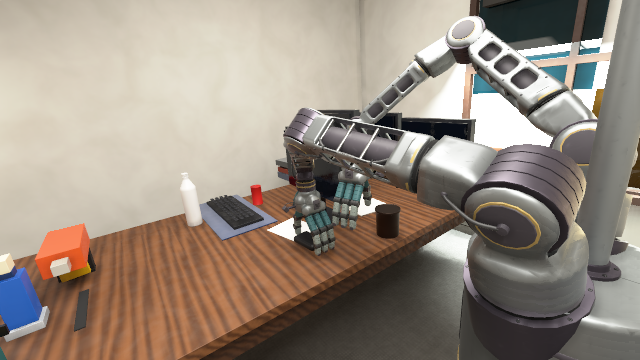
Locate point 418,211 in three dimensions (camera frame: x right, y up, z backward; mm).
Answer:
(543, -174, -1559)

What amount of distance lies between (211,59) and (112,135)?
3.219 feet

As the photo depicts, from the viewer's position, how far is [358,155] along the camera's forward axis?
23.01 inches

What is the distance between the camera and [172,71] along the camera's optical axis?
225.8 cm

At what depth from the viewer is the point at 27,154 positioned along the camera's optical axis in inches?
73.35

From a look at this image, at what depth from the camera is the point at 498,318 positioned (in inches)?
18.32

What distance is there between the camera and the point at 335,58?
3.16 m

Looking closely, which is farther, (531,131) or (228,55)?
(228,55)

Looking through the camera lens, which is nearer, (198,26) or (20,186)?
(20,186)

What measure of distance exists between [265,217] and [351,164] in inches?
41.81

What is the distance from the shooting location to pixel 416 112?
293.5 cm

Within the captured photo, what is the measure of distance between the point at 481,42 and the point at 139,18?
232.1cm

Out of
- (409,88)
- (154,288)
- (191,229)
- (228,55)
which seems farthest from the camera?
(228,55)

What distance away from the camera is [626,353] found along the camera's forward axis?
411 millimetres

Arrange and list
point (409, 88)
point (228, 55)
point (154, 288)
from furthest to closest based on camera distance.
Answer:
point (228, 55)
point (154, 288)
point (409, 88)

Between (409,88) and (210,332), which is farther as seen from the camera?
(409,88)

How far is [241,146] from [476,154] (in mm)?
2501

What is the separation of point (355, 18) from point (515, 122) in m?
2.04

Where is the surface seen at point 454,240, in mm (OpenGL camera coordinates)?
(1272, -572, -2673)

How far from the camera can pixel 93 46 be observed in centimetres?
195.2

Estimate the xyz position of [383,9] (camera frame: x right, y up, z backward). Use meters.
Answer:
(0.667, 1.792, -2.971)

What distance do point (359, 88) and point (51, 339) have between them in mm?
3316

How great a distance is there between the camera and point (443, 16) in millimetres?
2498
